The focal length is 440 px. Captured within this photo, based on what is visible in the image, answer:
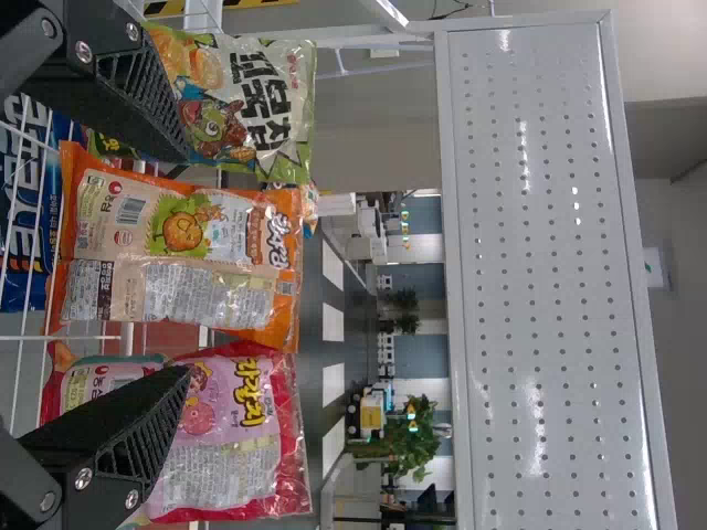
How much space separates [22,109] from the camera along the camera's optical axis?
15.35 inches

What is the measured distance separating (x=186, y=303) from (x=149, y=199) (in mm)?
97

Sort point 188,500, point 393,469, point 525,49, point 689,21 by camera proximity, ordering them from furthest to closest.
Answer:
point 393,469, point 689,21, point 525,49, point 188,500

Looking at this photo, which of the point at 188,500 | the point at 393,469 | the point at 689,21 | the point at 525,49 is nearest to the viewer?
the point at 188,500

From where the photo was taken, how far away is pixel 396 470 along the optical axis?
21.962 ft

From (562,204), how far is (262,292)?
30.8cm

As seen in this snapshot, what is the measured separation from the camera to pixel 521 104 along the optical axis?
45.4cm

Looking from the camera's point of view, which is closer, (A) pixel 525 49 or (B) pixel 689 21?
(A) pixel 525 49

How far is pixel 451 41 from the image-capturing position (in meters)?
0.48

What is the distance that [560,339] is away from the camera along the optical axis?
0.41 meters

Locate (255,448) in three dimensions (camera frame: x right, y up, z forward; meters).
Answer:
(-0.092, -0.168, 0.389)

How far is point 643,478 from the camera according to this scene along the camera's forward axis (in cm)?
38.5

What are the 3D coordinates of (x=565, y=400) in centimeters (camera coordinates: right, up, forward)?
(19.2, -12.8, 40.2)

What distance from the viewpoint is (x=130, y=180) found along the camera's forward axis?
384 millimetres

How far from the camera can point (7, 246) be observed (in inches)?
15.01

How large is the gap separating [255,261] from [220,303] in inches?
2.00

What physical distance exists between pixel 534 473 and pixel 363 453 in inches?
269.91

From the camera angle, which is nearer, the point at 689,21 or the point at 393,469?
the point at 689,21

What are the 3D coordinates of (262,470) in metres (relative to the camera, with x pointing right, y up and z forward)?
(-0.087, -0.189, 0.392)

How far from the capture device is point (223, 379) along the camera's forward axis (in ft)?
1.29

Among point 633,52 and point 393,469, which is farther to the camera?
point 393,469

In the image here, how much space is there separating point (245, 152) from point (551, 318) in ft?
1.14

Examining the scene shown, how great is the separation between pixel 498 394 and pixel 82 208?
1.330ft
